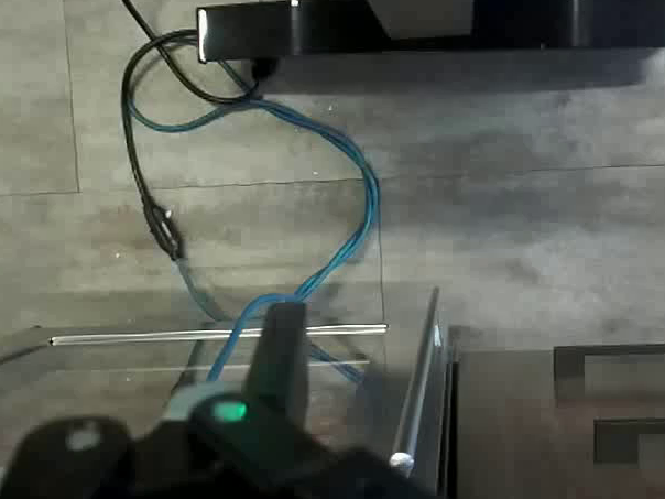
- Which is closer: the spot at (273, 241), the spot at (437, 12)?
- the spot at (437, 12)
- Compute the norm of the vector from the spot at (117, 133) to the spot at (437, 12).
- 50.8 centimeters
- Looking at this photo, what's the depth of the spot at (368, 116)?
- 101.0 centimeters
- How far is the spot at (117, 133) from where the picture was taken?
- 106.0 centimeters
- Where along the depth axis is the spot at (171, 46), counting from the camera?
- 103.3 centimeters
